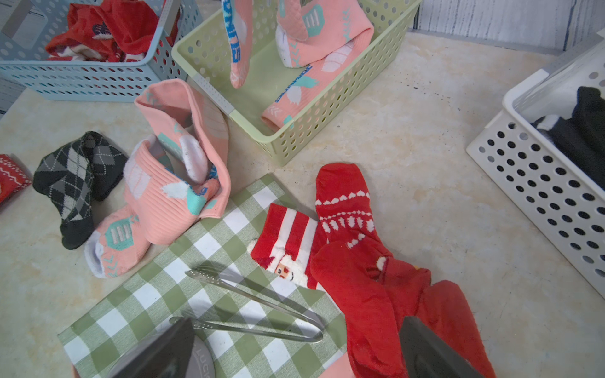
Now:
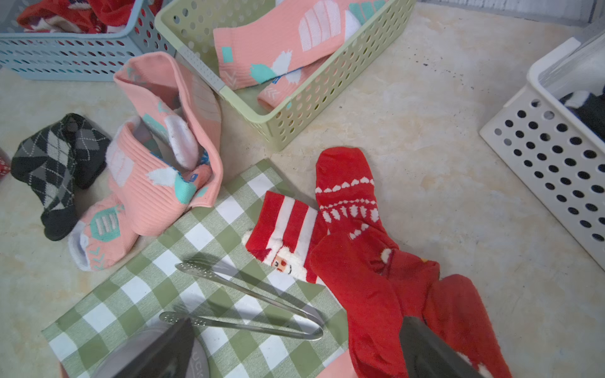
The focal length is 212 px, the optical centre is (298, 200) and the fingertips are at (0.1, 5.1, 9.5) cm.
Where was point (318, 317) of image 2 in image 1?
[318, 322]
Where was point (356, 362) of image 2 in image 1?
[354, 364]
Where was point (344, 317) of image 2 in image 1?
[343, 322]
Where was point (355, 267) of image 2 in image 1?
[353, 274]
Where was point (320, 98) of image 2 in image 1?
[319, 119]
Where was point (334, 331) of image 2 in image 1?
[333, 334]
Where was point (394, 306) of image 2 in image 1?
[388, 310]
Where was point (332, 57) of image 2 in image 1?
[330, 85]
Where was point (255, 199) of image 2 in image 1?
[260, 211]
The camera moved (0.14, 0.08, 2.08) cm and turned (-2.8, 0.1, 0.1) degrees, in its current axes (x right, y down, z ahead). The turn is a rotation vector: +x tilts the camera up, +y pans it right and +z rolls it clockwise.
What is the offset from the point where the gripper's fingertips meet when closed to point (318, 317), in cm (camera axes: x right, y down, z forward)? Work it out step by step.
In image 1: (318, 322)
Lens distortion: small
Without the rotation = (318, 322) rotated by (2.8, -0.1, -0.1) degrees = (317, 309)
Parallax in y = 309 - 317 = -8 px, too small to triangulate
Depth ≈ 22.4 cm
Right of the camera ≈ 2.1 cm
Down from the camera ≈ 11.5 cm
From the fingertips = (right, down, depth) - fingertips = (2.1, 11.5, 22.4) - (0.1, 5.1, 9.5) = (2.0, 6.4, 12.9) cm
Is that point where the fingertips would close? no
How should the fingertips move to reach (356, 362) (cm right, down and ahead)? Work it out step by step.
In image 1: (354, 364)
Lens distortion: small
Without the rotation = (354, 364) rotated by (2.8, -0.1, -0.1) degrees = (352, 348)
Parallax in y = 348 - 362 = -14 px
Pixels from centre = 348 - 200 = 148 px
Depth = (focal length × move down - pixels from centre × move ahead) / parallax = (212 × 0.08 - 148 × 2.08) / (-14) = (16.96 - 307.84) / (-14) = -290.88 / (-14) = 20.8 cm
Right of the camera ≈ 5.7 cm
Down from the camera ≈ 14.8 cm
From the fingertips = (right, down, depth) - fingertips = (5.7, 14.8, 20.8) - (0.1, 5.1, 9.5) = (5.6, 9.7, 11.3) cm
Is that point where the fingertips would close? no
